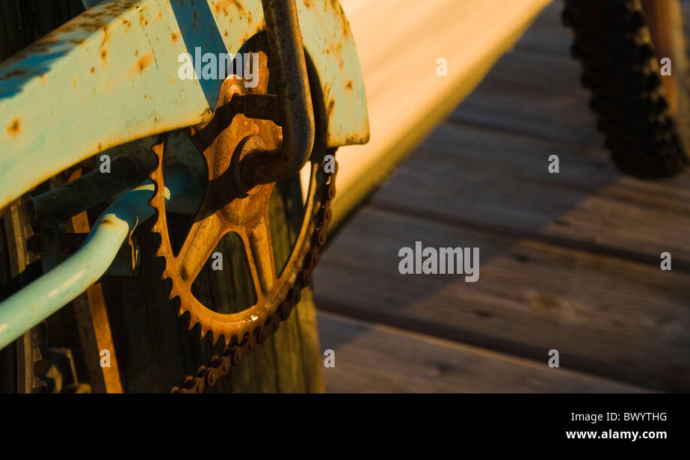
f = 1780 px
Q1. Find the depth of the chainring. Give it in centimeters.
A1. 93.8

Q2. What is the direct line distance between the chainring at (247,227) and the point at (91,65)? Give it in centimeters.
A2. 18.1

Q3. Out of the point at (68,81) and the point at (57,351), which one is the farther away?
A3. point at (57,351)

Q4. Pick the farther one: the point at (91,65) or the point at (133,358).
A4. point at (133,358)

